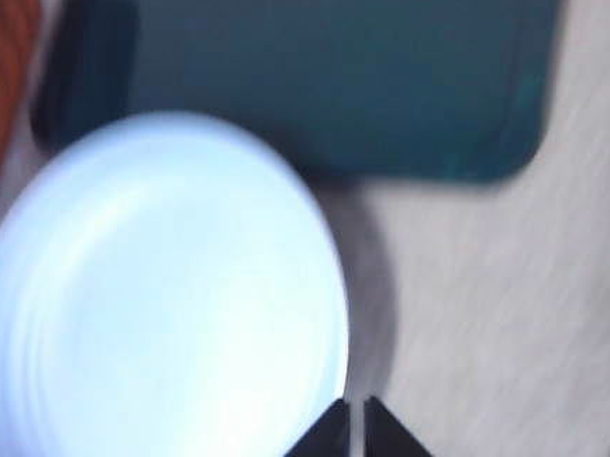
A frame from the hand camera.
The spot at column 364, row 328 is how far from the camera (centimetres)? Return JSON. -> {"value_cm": 25.2}
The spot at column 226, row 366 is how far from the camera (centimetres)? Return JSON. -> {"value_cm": 27.6}
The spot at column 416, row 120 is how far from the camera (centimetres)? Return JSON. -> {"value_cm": 25.8}
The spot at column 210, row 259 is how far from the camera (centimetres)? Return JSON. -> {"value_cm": 29.2}
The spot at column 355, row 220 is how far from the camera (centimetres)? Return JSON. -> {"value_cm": 26.5}
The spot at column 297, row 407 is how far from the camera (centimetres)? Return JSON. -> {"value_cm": 25.7}
